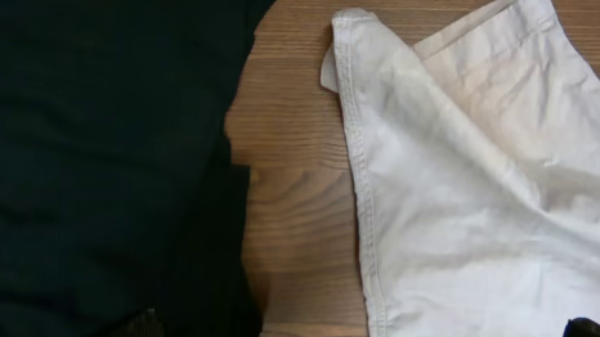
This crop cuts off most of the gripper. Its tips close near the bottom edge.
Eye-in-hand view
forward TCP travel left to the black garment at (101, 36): 24.7 centimetres
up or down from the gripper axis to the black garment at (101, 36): Up
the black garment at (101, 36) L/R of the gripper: Left
